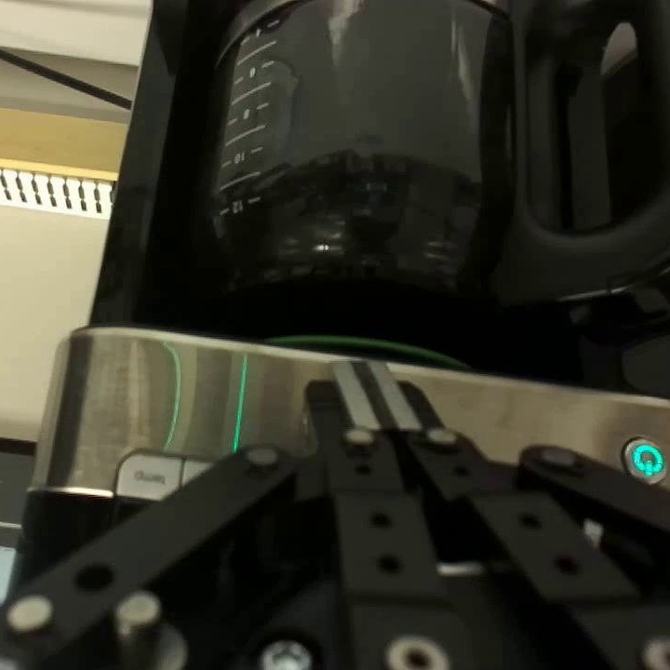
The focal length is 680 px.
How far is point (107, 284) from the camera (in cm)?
26.2
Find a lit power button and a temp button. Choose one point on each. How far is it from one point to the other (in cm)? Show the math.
Lit power button: pixel (645, 461), depth ≈ 18.3 cm
Temp button: pixel (148, 476), depth ≈ 17.5 cm
Gap in the image plane ≈ 13.2 cm
Depth gap = 18.3 - 17.5 = 0.8 cm
Distance = √(gap in the image plane² + depth gap²) = √(13.2² + 0.8²) = 13.2 cm
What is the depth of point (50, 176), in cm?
53.3
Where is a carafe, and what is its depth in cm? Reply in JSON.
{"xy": [361, 139], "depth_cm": 23.8}
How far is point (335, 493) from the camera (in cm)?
11.0
